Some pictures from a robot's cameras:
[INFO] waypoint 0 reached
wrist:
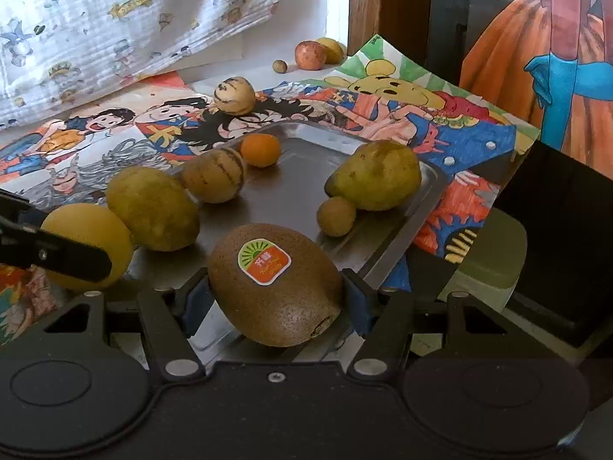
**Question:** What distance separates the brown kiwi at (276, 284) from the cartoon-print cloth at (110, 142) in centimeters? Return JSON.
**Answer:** {"value_cm": 32.1}

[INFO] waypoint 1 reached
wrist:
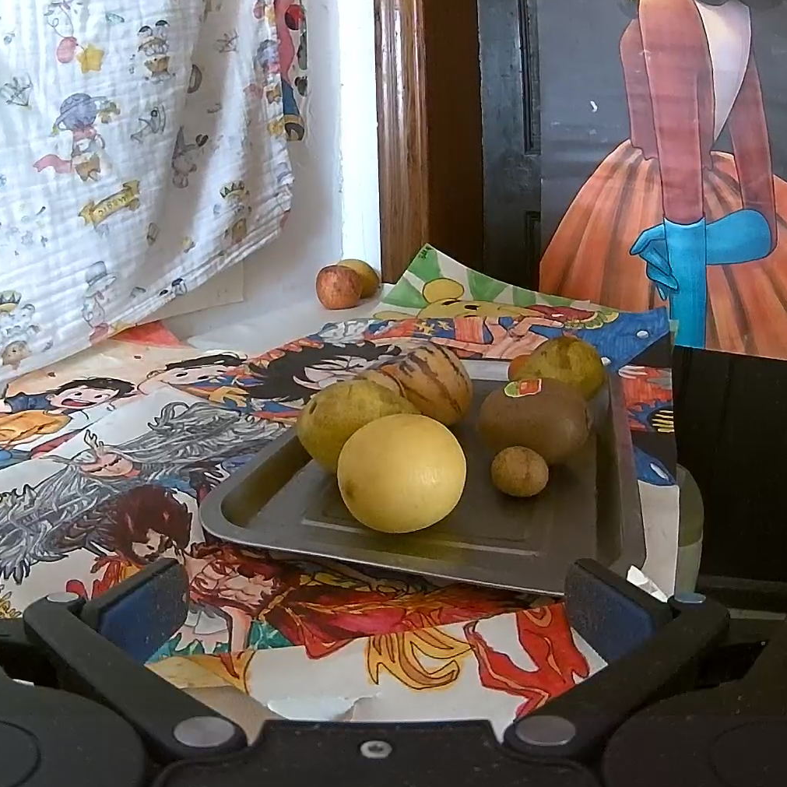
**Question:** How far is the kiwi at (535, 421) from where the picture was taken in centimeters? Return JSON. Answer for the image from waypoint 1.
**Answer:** {"value_cm": 29.9}

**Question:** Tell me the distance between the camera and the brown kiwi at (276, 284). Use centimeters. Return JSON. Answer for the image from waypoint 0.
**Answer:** {"value_cm": 11.5}

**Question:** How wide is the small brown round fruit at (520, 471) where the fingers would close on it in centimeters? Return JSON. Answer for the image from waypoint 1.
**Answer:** {"value_cm": 3.0}

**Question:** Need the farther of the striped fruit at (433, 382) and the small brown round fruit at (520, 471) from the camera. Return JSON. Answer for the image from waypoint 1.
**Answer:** {"value": "striped fruit"}

